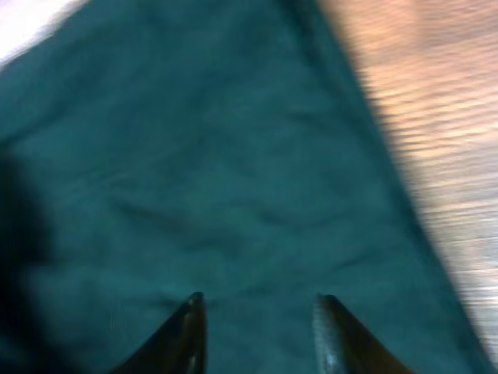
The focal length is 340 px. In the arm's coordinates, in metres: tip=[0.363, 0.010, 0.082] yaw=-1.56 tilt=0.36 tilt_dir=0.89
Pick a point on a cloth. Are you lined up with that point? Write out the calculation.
Cloth: pixel (166, 152)
Where the gripper would land: (317, 217)
Gap right in the image: about -0.092 m
Gap up in the image: about 0.032 m
Image right, in the arm's axes = (cos(yaw), sin(yaw)) = (cos(-1.56), sin(-1.56)) = (0.011, -1.000)
Image up, in the arm's axes = (-sin(yaw), cos(yaw)) = (1.000, 0.011)
Move = gap right * image right + gap up * image up = -0.092 * (0.011, -1.000) + 0.032 * (1.000, 0.011) = (0.031, 0.092) m
Goal = tip + move = (0.363, 0.010) + (0.031, 0.092) = (0.394, 0.102) m
Length of the move = sqrt(0.031^2 + 0.092^2) = 0.097 m
Lined up (within 0.02 m)? 0.097 >= 0.02, so no
